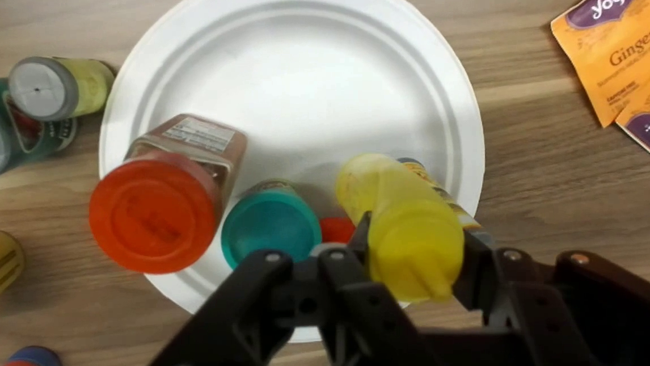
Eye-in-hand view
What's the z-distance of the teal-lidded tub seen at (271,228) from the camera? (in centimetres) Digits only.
20.9
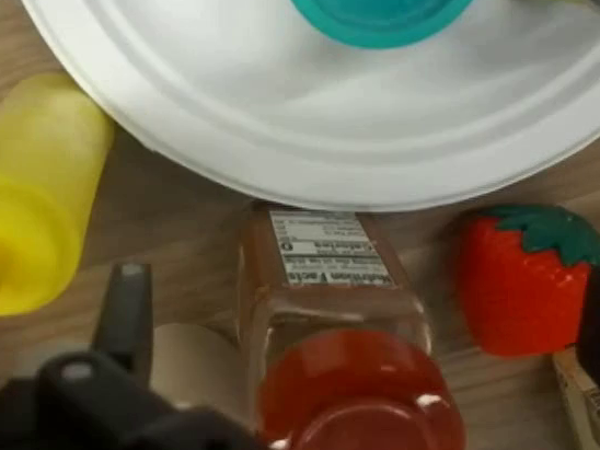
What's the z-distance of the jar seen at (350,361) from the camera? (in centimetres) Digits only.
17.1
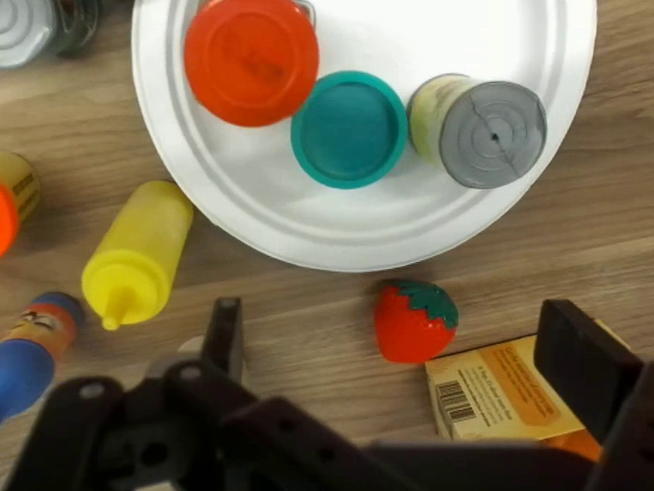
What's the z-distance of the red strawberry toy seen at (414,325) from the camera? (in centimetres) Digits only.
29.8
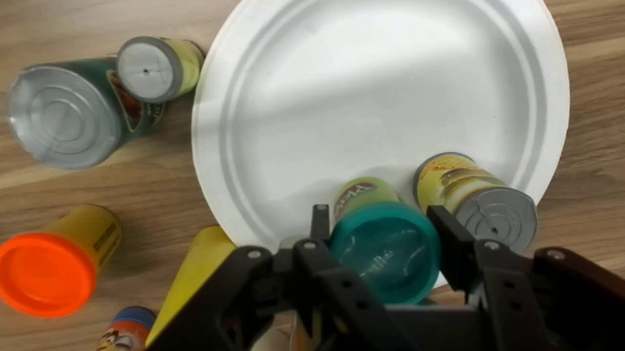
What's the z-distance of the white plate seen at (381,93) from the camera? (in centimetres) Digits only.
21.4
